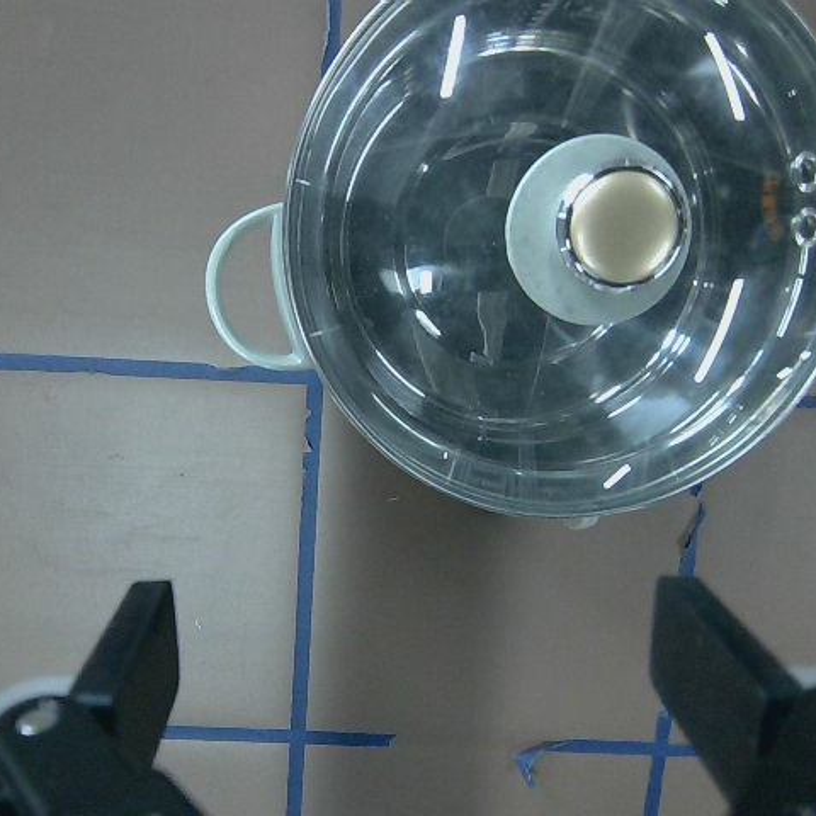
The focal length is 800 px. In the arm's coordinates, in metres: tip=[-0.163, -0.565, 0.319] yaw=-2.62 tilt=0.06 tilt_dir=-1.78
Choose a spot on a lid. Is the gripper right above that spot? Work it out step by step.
Lid: pixel (573, 216)
Going straight down, the gripper lands at: (375, 424)
Error right in the image ≈ 0.067 m
Error up in the image ≈ 0.083 m
Image right, in the arm's axes = (cos(yaw), sin(yaw)) = (cos(-2.62), sin(-2.62)) = (-0.867, -0.498)
Image up, in the arm's axes = (-sin(yaw), cos(yaw)) = (0.498, -0.867)
Move = error right × image right + error up × image up = 0.067 × (-0.867, -0.498) + 0.083 × (0.498, -0.867) = (-0.017, -0.105) m
New position = tip + move = (-0.163, -0.565) + (-0.017, -0.105) = (-0.180, -0.670) m
Distance to move = √((-0.017)² + (-0.105)²) = 0.106 m
Lined up (within 0.02 m)? 0.106 ≥ 0.02, so no
